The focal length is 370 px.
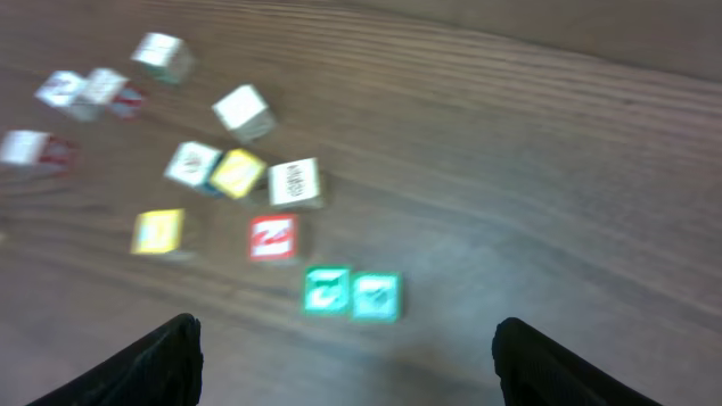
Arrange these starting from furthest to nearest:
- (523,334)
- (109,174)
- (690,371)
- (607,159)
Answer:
(109,174) > (607,159) > (690,371) > (523,334)

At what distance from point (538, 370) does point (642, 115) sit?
0.896ft

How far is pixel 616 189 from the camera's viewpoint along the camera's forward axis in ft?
0.831

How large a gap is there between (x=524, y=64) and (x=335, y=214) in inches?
7.57

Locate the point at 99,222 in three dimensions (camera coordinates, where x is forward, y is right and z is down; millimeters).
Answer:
(310, -222, 16)

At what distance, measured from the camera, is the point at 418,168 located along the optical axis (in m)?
0.280

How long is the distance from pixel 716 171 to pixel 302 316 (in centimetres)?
29.7

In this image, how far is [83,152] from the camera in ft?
1.100

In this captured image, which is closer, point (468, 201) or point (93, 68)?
point (468, 201)

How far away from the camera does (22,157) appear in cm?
30.5

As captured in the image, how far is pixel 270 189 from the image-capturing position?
0.291 m

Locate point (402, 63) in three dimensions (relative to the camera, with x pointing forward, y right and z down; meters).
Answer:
(0.312, 0.035, -0.119)

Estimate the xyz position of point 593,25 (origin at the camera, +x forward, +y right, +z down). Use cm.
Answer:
(29.1, 18.4, -14.1)

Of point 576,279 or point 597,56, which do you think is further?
point 597,56

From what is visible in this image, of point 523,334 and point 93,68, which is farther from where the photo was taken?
point 93,68

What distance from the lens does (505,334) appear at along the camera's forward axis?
90mm

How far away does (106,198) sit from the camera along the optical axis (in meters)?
0.316

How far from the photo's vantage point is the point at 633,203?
0.249 m

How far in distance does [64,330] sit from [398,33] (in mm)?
365

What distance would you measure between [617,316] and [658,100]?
0.527ft

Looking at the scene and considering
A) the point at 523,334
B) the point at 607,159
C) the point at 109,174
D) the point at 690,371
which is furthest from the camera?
the point at 109,174

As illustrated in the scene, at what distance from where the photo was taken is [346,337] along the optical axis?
0.251 meters

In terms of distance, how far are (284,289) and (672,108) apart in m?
0.308
